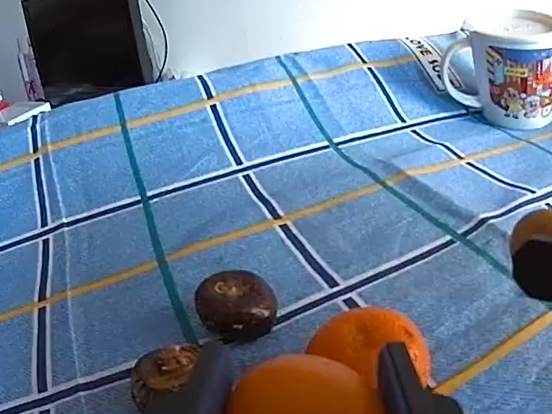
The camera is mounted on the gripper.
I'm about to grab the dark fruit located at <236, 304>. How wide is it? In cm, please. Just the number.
3.7
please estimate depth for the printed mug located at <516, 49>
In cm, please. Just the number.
35.7
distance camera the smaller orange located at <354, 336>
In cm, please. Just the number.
17.1
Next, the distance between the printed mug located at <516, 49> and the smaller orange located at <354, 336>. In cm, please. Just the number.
31.2
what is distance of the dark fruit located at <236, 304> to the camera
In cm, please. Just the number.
21.3
